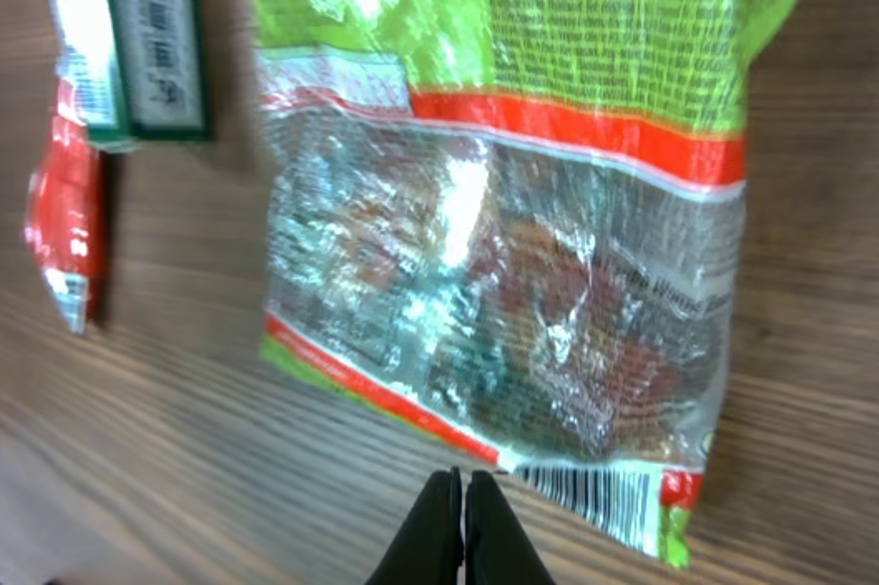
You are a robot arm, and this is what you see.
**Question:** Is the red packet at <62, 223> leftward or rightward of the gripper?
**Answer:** left

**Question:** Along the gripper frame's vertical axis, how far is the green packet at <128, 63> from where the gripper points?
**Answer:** up 0.068 meters

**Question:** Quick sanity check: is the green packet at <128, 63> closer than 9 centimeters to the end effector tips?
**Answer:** no

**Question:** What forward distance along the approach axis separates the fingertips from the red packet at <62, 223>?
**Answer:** 0.150 meters

